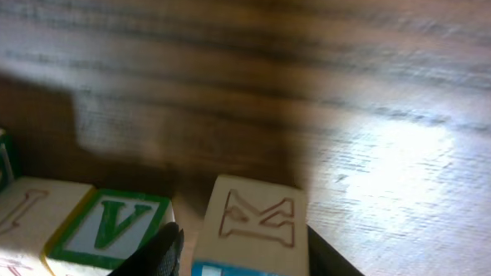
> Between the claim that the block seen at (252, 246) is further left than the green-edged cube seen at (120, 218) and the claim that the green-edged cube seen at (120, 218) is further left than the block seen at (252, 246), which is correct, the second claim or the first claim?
The second claim.
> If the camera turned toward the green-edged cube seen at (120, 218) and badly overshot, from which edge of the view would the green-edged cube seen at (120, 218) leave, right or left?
Right.
